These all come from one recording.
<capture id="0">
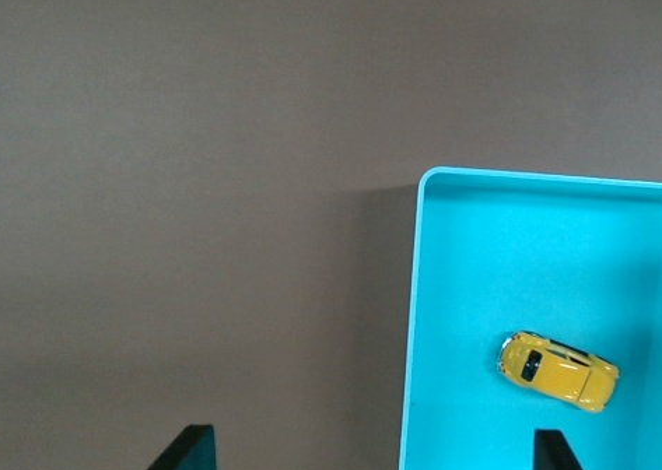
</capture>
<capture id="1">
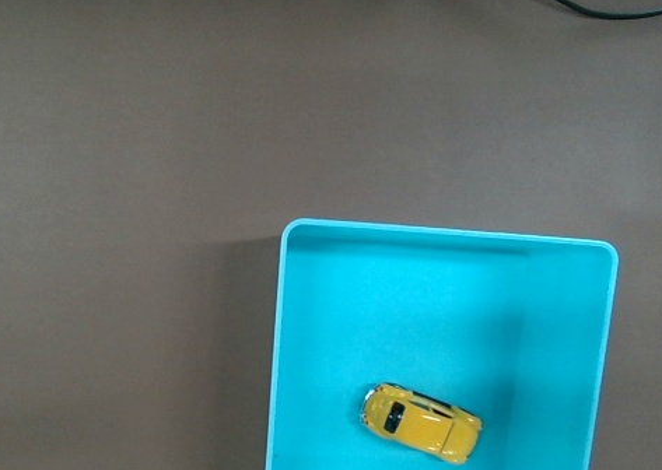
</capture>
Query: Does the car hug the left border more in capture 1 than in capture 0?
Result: yes
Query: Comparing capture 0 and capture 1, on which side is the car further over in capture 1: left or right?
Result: left
